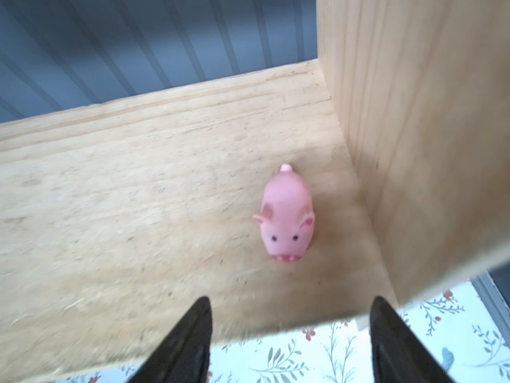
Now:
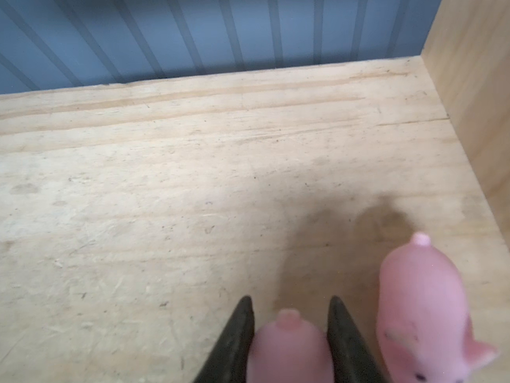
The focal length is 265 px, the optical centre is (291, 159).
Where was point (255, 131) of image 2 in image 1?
[195, 124]
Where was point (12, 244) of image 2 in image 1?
[24, 218]
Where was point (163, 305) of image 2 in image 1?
[130, 239]
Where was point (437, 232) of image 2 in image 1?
[313, 171]
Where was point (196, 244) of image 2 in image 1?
[152, 200]
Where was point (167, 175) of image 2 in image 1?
[132, 160]
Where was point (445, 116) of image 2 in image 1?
[328, 98]
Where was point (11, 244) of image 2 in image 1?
[23, 218]
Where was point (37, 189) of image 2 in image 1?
[39, 182]
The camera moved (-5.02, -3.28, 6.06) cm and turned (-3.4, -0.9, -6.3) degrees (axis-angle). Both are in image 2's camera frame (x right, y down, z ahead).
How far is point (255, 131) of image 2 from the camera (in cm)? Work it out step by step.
In image 1: (195, 124)
Lens distortion: small
Without the rotation = (195, 124) rotated by (3.4, 0.9, 6.3) degrees = (204, 98)
Disparity in x = 204 − 255 = -51 px
Pixels from centre = 204 − 291 = -87 px
Depth = (focal length × move right − pixels from centre × move ahead) ÷ disparity = (265 × (-5.02) − (-87) × 6.06) ÷ (-51) = (-1330.3 − (-527.22)) ÷ (-51) = -803.08 ÷ (-51) = 15.7 cm
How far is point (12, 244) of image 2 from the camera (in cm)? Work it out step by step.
In image 1: (24, 218)
Lens distortion: small
Without the rotation = (24, 218) rotated by (3.4, 0.9, 6.3) degrees = (30, 172)
Disparity in y = 172 − 244 = -72 px
Pixels from centre = 172 − 159 = 13 px
Depth = (focal length × move down − pixels from centre × move ahead) ÷ disparity = (265 × (-3.28) − 13 × 6.06) ÷ (-72) = (-869.2 − 78.78) ÷ (-72) = -947.98 ÷ (-72) = 13.2 cm
